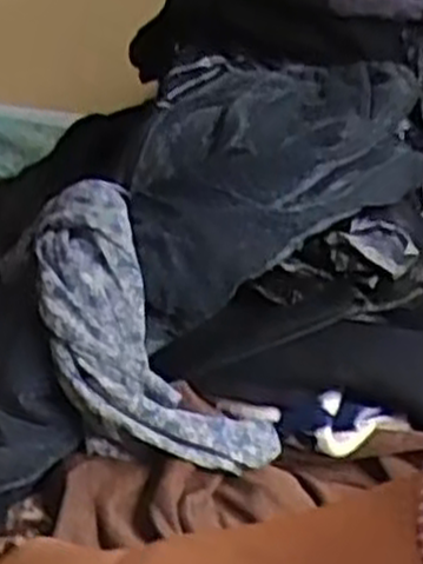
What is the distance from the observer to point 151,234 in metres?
0.776

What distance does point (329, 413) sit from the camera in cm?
82.9

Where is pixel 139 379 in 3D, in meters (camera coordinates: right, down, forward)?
(-0.059, 0.080, 0.755)

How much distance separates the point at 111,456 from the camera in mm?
784

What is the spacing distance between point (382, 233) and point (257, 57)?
386 mm

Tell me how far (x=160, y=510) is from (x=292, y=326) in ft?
0.734

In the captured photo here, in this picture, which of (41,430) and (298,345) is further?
(298,345)

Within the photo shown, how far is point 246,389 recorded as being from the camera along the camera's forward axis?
0.829 m

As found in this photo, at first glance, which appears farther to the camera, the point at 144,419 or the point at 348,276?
the point at 348,276

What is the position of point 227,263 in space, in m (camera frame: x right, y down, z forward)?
(0.013, -0.015, 0.770)

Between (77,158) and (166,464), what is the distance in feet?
2.128

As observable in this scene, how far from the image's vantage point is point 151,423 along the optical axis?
744 mm

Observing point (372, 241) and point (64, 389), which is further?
point (372, 241)

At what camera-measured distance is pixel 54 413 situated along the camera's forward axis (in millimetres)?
768

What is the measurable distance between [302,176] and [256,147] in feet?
0.192

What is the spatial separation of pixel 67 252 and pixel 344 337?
0.269 meters

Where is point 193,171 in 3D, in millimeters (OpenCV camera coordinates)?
(-16, -98, 842)

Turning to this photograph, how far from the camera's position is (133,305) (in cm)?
76.1

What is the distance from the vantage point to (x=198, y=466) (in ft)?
2.514

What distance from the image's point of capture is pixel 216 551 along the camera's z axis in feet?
1.318

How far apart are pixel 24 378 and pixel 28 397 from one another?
0.053 feet
